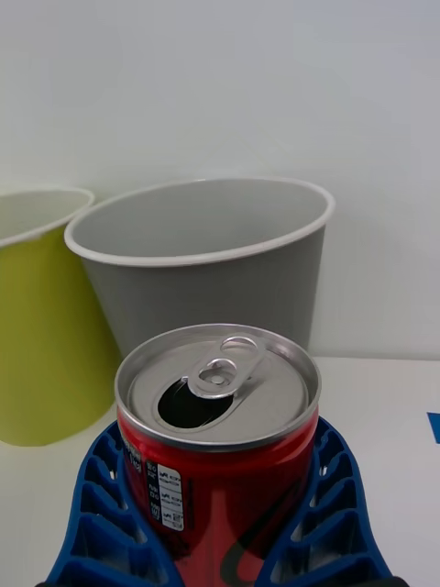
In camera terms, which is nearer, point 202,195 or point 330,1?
point 330,1

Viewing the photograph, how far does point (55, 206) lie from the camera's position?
40.7 centimetres

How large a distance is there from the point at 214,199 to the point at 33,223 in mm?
212

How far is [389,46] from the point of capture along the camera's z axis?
0.965ft

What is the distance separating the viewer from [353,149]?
0.34 meters

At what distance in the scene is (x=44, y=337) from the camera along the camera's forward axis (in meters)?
0.33

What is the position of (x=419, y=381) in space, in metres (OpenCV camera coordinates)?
(0.234, 0.098, 0.412)

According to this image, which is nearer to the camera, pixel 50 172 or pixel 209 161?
pixel 209 161

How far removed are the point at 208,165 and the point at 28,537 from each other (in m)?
0.38

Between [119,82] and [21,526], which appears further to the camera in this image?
[119,82]

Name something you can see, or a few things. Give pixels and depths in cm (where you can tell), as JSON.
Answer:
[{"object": "can", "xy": [218, 431]}, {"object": "gray bin", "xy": [206, 262], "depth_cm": 20.8}]

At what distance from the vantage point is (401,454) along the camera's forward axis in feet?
1.10

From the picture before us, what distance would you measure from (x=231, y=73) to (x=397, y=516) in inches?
16.02

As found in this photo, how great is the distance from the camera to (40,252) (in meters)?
0.30

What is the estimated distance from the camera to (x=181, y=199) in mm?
380

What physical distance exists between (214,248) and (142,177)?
0.359 feet

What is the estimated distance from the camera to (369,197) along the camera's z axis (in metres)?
0.36

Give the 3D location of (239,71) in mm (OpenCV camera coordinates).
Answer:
(21, -204, 324)
